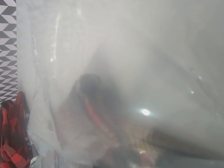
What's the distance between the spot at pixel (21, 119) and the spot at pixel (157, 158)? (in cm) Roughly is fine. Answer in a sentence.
The vector from the spot at pixel (21, 119) to the spot at pixel (157, 158) has a length of 42 cm.

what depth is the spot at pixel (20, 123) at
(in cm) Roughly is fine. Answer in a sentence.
The depth of the spot at pixel (20, 123) is 42 cm.

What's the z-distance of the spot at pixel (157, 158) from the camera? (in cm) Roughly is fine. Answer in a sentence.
Along the camera's viewing axis, the spot at pixel (157, 158) is 11 cm out.

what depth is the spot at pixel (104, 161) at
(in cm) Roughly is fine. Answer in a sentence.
The photo places the spot at pixel (104, 161) at a depth of 13 cm.

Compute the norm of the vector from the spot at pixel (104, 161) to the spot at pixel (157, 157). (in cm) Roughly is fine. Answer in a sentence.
distance from the spot at pixel (104, 161) to the spot at pixel (157, 157) is roughly 4 cm

